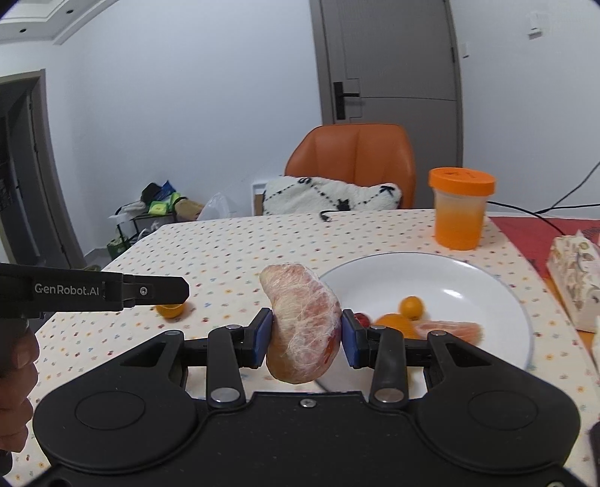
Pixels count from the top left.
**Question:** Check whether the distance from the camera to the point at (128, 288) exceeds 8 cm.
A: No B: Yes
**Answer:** B

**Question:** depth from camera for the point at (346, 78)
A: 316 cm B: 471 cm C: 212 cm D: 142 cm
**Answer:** D

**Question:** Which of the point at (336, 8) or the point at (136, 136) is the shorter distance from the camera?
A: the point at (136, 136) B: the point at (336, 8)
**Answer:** B

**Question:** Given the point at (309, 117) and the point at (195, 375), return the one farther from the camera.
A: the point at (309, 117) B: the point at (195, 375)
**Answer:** A

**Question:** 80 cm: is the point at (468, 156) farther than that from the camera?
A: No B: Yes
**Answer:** B

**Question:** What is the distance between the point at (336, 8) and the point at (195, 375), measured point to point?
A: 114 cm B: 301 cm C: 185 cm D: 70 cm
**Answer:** C

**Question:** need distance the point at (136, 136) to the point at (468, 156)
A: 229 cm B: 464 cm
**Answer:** A

